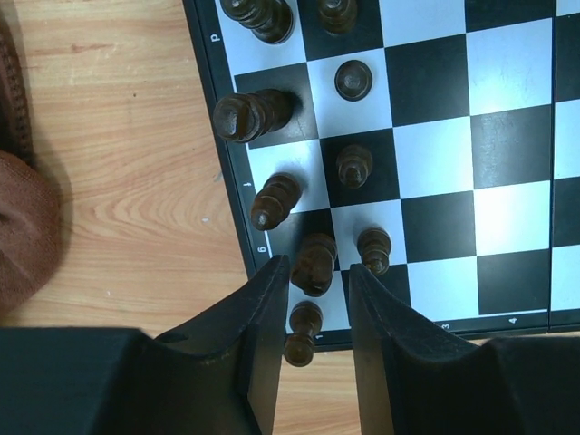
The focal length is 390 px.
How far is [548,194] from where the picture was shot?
0.520 feet

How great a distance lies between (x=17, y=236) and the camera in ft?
0.678

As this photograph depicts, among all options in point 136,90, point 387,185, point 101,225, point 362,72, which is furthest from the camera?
point 101,225

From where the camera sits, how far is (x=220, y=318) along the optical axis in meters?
0.088

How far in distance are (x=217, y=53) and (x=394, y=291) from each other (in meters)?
0.133

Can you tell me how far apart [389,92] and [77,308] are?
0.704 ft

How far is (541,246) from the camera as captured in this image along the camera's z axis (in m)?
0.166

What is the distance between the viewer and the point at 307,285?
152mm

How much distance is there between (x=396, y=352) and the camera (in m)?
0.064

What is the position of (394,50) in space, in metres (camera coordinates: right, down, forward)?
(0.042, -0.066, 0.153)

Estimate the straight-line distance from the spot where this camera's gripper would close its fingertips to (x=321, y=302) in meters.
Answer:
0.051

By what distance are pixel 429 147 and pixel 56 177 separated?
19.1 centimetres

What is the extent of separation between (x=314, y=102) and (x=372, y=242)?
0.064 metres

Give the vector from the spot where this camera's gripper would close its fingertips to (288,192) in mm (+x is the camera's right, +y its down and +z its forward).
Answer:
(-11, -30, 16)

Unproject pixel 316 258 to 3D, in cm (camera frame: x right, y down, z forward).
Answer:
(1.1, 1.7, 16.1)

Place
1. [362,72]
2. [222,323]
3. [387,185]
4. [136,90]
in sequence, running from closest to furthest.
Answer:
[222,323] → [362,72] → [387,185] → [136,90]

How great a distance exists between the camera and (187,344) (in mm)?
70

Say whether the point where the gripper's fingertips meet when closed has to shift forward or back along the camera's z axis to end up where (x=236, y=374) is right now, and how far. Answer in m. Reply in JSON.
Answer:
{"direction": "back", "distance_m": 0.087}

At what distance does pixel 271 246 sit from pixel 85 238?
11.1 cm

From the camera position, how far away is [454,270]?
0.579 ft

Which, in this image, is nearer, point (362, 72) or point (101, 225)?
point (362, 72)

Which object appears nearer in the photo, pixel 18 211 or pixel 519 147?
pixel 519 147

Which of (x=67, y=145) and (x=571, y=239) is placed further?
(x=67, y=145)

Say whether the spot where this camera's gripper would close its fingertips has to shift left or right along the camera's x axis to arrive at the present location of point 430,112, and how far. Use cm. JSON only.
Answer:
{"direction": "right", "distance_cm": 4.7}

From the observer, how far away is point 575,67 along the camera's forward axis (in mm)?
142

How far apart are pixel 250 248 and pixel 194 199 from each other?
42 millimetres

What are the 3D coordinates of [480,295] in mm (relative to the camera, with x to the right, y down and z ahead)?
(90, 37, 178)
